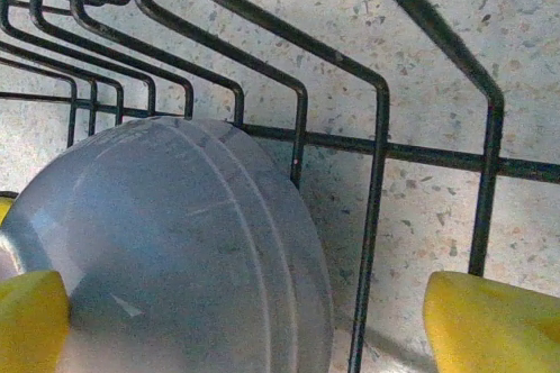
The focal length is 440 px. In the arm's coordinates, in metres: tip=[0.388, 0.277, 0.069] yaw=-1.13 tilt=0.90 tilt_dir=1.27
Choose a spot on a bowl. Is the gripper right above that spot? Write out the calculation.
Bowl: at (180, 263)
Spot straight below the gripper: (244, 295)
Offset right in the image ≈ -0.004 m
Offset up in the image ≈ 0.008 m
Image right, in the arm's axes = (cos(yaw), sin(yaw)) = (cos(-1.13), sin(-1.13)) = (0.427, -0.904)
Image up, in the arm's axes = (-sin(yaw), cos(yaw)) = (0.904, 0.427)
Move = offset right × image right + offset up × image up = -0.004 × (0.427, -0.904) + 0.008 × (0.904, 0.427) = (0.006, 0.007) m
Goal = tip + move = (0.388, 0.277) + (0.006, 0.007) = (0.394, 0.284) m
Length of the move = √(0.006² + 0.007²) = 0.009 m
Lined up (within 0.02 m)? 0.009 < 0.02, so yes
